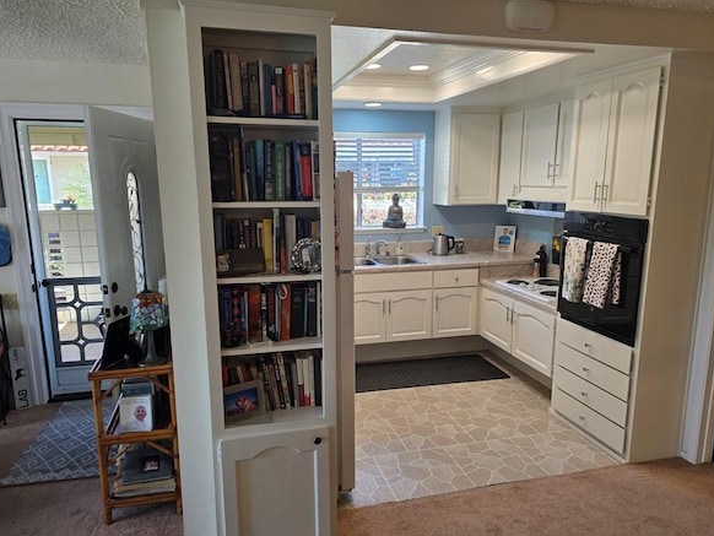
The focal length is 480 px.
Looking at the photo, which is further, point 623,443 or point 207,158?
point 623,443

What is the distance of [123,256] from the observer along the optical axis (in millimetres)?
3100

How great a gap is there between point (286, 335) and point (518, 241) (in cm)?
322

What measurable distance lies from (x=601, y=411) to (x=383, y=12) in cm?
254

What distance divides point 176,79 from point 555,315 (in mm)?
2771

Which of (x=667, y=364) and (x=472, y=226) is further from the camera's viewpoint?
(x=472, y=226)

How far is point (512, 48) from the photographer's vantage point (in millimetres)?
2281

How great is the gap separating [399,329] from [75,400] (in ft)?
8.55

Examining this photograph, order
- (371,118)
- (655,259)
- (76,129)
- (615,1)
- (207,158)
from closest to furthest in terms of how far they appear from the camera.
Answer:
1. (207,158)
2. (615,1)
3. (655,259)
4. (76,129)
5. (371,118)

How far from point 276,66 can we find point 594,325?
91.6 inches

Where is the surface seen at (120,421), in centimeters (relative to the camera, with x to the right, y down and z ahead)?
(-112, 73, 226)

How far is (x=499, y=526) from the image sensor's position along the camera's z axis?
2.26 m

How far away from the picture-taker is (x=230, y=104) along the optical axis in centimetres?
185

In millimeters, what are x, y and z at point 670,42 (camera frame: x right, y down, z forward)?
(1486, -1070, 2287)

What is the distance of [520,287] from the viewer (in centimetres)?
379

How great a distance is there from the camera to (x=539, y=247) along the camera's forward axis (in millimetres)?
4343

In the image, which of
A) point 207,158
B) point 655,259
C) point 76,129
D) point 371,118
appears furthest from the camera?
point 371,118

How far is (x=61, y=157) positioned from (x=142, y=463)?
2.59 meters

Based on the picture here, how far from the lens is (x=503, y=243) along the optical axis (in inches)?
186

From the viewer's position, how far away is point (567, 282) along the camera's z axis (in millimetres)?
3053

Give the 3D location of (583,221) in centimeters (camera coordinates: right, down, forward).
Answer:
(140, -29, 298)

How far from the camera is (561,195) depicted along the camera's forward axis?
11.8 feet
